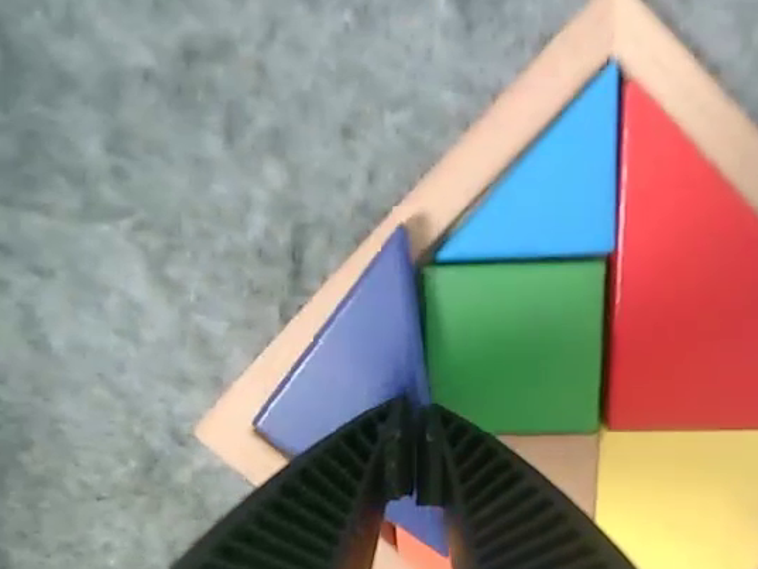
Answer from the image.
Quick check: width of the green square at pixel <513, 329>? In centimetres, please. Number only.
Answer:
3.5
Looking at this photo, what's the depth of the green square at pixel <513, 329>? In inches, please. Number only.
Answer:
4.9
